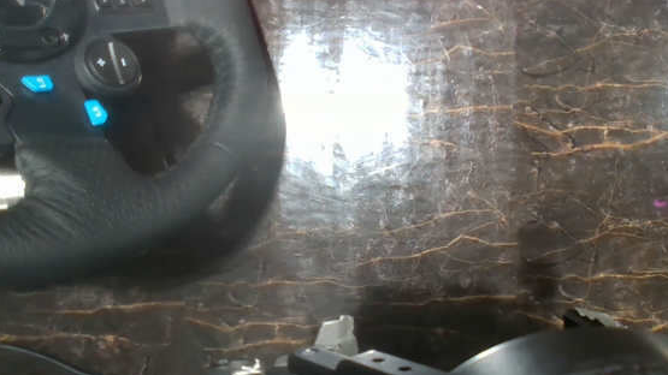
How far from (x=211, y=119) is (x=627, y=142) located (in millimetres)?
314

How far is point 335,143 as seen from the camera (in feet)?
1.403

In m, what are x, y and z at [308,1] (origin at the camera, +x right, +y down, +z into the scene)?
(-0.019, -0.144, 0.428)

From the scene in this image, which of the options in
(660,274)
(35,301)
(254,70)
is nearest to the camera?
(254,70)

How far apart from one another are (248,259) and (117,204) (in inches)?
7.19

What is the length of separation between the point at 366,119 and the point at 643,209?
226mm

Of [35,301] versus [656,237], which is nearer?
[656,237]

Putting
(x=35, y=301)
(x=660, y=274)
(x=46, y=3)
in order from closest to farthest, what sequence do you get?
(x=46, y=3), (x=660, y=274), (x=35, y=301)

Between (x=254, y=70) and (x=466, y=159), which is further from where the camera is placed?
(x=466, y=159)

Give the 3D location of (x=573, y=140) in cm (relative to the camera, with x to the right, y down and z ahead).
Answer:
(18.6, -3.7, 41.7)

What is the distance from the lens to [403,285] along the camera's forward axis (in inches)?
16.72

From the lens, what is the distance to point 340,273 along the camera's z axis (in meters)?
0.428

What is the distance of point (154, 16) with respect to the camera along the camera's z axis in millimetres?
316

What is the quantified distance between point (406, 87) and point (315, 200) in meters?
0.113

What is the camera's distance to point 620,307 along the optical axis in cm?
41.5

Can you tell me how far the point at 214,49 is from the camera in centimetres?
33.2

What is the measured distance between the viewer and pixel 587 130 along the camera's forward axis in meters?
0.416

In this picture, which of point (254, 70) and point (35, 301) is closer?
point (254, 70)

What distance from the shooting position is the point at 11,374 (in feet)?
1.446

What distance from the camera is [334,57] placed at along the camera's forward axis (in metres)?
0.428

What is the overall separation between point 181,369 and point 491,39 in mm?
355

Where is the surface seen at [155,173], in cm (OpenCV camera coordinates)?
(-9.4, -0.7, 29.4)

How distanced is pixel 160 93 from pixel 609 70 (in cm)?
34.8
